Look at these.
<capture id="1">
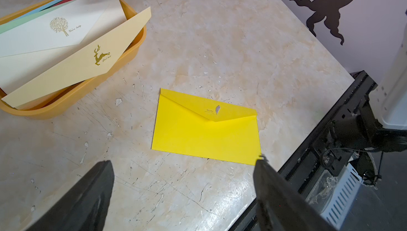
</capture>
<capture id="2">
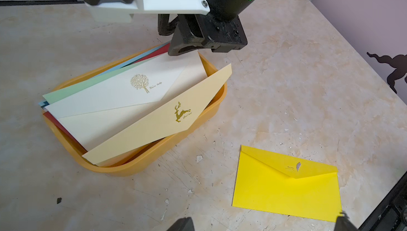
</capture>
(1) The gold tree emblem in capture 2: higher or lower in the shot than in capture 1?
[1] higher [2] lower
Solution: 2
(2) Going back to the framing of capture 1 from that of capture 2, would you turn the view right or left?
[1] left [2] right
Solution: 2
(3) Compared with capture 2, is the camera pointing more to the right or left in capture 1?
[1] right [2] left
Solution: 1
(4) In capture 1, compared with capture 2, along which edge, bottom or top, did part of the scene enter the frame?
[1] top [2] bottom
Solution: 2
